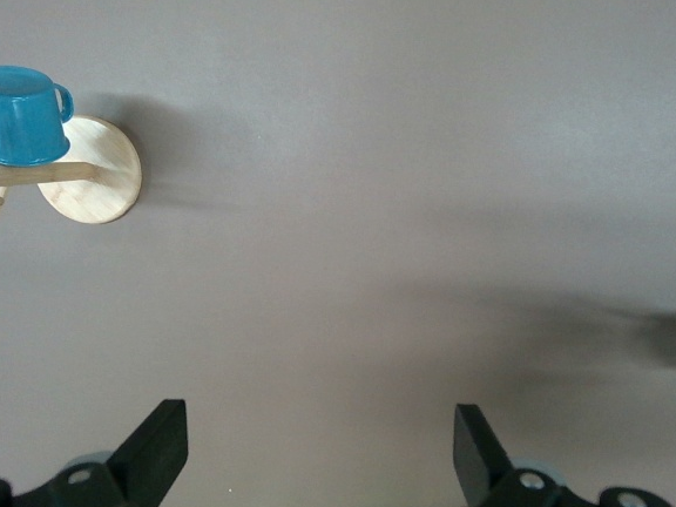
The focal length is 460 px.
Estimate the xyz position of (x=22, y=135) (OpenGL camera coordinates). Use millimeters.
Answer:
(-292, 109, -427)

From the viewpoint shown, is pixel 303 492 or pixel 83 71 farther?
pixel 303 492

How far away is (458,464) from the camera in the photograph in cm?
14.6

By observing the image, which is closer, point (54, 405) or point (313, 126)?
point (313, 126)

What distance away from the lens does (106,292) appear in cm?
61.4

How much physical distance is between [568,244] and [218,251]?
1.463 feet

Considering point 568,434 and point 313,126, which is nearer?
point 313,126

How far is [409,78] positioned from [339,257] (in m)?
0.233

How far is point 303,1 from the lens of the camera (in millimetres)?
523

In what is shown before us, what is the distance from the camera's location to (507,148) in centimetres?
54.5

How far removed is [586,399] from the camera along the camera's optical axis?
1.996 feet

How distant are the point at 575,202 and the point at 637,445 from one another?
36.1 centimetres

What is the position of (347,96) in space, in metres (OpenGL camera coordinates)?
(0.012, 0.187, -0.543)

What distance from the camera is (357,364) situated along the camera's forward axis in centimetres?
61.5

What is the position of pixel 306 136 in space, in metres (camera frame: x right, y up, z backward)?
(-0.038, 0.142, -0.555)

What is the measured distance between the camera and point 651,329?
22.92 inches

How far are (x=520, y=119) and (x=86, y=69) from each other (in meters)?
0.525

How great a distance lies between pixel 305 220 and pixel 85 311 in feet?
1.078

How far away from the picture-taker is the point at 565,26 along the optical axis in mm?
513

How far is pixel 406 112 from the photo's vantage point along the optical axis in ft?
1.781

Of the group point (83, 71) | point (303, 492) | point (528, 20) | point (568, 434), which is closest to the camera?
point (528, 20)

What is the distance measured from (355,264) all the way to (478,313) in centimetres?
17.4

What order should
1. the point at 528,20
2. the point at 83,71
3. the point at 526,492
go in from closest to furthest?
the point at 526,492, the point at 528,20, the point at 83,71
